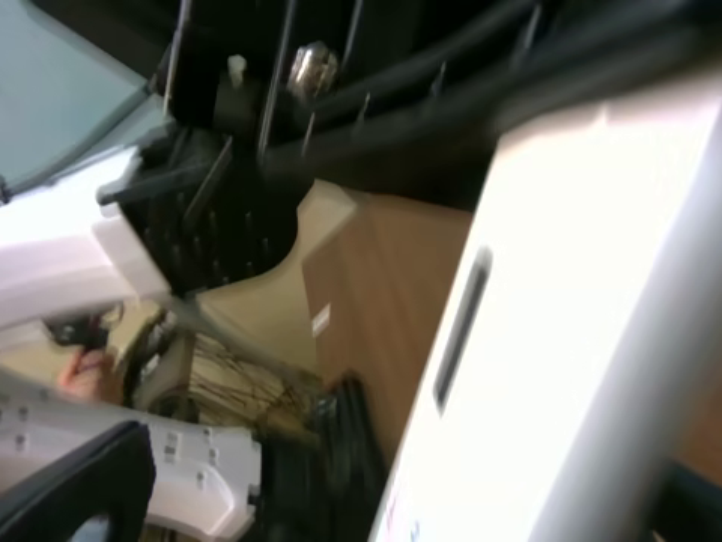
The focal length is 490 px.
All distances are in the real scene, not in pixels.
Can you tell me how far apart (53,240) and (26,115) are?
1482mm

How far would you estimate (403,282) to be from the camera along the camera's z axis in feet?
2.226

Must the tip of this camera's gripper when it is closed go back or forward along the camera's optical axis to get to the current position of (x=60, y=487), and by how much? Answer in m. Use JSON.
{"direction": "back", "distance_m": 0.029}

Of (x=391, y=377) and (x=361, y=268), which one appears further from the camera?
(x=361, y=268)

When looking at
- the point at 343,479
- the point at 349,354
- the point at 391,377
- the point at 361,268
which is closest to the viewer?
the point at 343,479

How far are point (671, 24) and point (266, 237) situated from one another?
0.182 meters

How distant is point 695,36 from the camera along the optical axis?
46 mm

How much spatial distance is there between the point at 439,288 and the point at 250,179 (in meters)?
0.442

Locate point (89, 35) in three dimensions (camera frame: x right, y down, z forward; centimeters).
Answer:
(-10.1, -8.8, 18.3)

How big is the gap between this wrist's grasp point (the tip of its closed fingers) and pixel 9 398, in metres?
0.294

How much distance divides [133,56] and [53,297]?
0.122m

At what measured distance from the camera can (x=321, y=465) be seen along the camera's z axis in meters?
0.381

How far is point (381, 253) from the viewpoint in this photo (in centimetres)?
76.2

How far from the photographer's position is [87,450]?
80 millimetres

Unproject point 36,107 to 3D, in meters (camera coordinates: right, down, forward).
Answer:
(-0.924, -0.465, 1.399)

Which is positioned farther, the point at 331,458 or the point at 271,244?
the point at 331,458

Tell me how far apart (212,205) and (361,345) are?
1.560 feet

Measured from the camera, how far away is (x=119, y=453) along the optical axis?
0.085 m

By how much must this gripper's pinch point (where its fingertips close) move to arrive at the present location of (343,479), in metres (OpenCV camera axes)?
(-0.014, 0.132, 0.284)

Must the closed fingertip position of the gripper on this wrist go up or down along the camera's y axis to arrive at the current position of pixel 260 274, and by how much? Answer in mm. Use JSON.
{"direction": "up", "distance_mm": 30}

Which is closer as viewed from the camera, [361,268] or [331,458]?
[331,458]

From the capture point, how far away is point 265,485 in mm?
345

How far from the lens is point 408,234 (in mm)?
741

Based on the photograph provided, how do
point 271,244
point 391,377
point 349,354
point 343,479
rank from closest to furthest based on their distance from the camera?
point 271,244, point 343,479, point 391,377, point 349,354

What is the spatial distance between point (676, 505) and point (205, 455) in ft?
1.058

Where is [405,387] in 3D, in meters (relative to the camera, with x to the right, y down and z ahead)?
(0.050, 0.132, 0.558)

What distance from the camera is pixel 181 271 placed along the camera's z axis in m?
0.224
